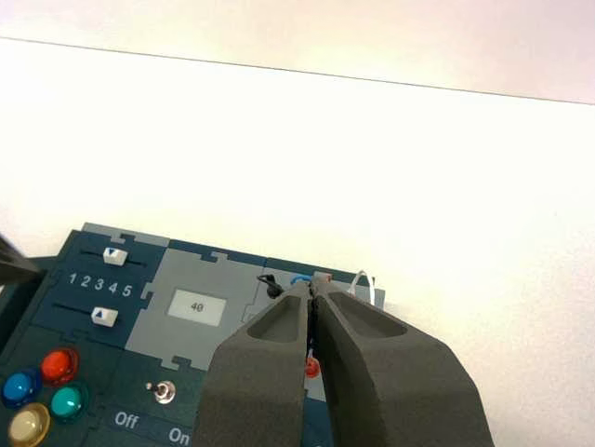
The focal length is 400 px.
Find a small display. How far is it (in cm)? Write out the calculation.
Location: (197, 307)
Edge pixels: (172, 301), (222, 314)
Size in pixels = sqrt((222 - 172)^2 + (314 - 301)^2) = 52 px
Actual size: about 4.9 cm
Distance from the camera = focal length * actual size / size in pixels = 400 * 4.9 / 52 = 37.7 cm
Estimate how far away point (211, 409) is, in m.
0.070
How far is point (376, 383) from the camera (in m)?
0.072
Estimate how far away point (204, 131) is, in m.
0.472
